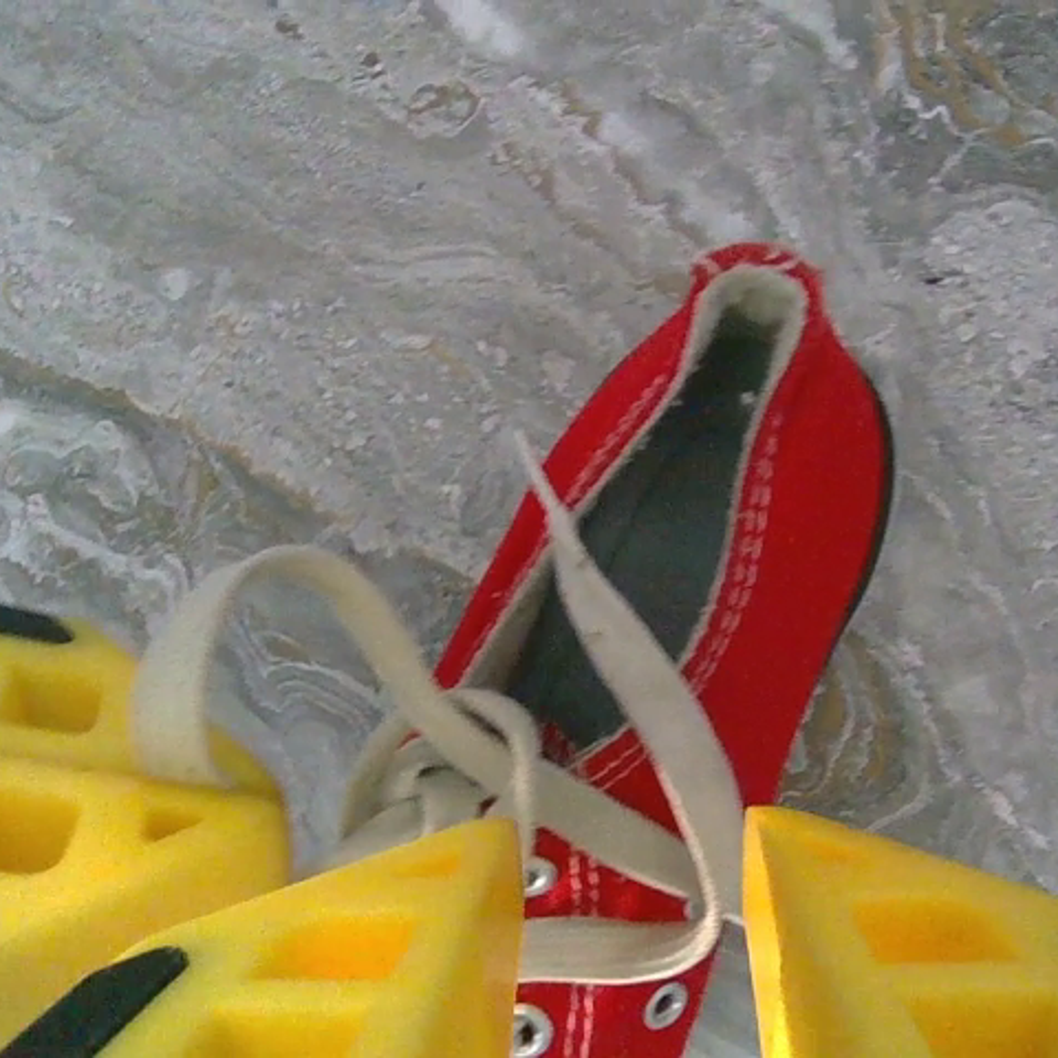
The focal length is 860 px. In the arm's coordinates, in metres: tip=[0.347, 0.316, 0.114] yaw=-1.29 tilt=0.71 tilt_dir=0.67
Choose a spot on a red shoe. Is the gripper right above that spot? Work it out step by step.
Red shoe: pixel (724, 472)
Going straight down, the gripper lands at: (695, 823)
Error right in the image ≈ 0.005 m
Error up in the image ≈ 0.051 m
Image right, in the arm's axes = (cos(yaw), sin(yaw)) = (cos(-1.29), sin(-1.29)) = (0.277, -0.961)
Image up, in the arm's axes = (-sin(yaw), cos(yaw)) = (0.961, 0.277)
Move = error right · image right + error up · image up = 0.005 · (0.277, -0.961) + 0.051 · (0.961, 0.277) = (0.050, 0.009) m
Goal = tip + move = (0.347, 0.316) + (0.050, 0.009) = (0.397, 0.325) m
Length of the move = √(0.050² + 0.009²) = 0.051 m
Lined up (within 0.02 m)? 0.051 ≥ 0.02, so no
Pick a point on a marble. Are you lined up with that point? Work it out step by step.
Marble: pixel (258, 258)
Going straight down, the gripper lands at: (695, 823)
Error right in the image ≈ -0.134 m
Error up in the image ≈ 0.142 m
Image right, in the arm's axes = (cos(yaw), sin(yaw)) = (cos(-1.29), sin(-1.29)) = (0.277, -0.961)
Image up, in the arm's axes = (-sin(yaw), cos(yaw)) = (0.961, 0.277)
Move = error right · image right + error up · image up = -0.134 · (0.277, -0.961) + 0.142 · (0.961, 0.277) = (0.099, 0.168) m
Goal = tip + move = (0.347, 0.316) + (0.099, 0.168) = (0.446, 0.484) m
Length of the move = √(0.099² + 0.168²) = 0.195 m
Lined up (within 0.02 m)? 0.195 ≥ 0.02, so no
